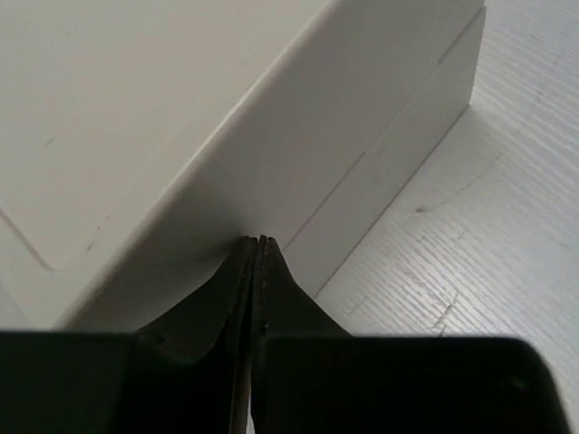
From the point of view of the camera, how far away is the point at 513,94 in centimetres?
25.9

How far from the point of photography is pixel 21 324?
0.295 m

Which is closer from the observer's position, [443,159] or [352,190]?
[352,190]

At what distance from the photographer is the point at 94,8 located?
13.1cm

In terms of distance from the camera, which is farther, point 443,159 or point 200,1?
point 443,159

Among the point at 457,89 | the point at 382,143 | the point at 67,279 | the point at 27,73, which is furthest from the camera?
the point at 457,89

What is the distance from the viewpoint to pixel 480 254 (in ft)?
0.792

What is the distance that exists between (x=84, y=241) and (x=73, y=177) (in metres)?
0.017

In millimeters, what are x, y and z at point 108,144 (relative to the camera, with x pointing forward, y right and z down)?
(118, -44, -18)

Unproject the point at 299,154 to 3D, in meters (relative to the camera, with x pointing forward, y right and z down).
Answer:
(0.144, 0.003, -0.018)

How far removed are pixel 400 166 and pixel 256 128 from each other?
128mm

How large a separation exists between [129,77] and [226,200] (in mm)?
40

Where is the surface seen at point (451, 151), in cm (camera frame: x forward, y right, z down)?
(25.9, 8.5, -3.5)

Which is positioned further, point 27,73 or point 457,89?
point 457,89

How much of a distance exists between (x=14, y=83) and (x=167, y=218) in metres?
0.063

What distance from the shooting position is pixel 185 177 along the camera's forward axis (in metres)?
0.110

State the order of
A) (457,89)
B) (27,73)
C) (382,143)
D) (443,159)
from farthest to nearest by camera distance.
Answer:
(443,159) > (457,89) > (382,143) > (27,73)

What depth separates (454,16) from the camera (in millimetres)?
175

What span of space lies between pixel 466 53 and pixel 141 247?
0.550 feet

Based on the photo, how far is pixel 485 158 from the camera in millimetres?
253

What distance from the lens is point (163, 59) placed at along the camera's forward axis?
121mm

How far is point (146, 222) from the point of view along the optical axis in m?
0.109

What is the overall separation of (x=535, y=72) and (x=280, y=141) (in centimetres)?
19.3
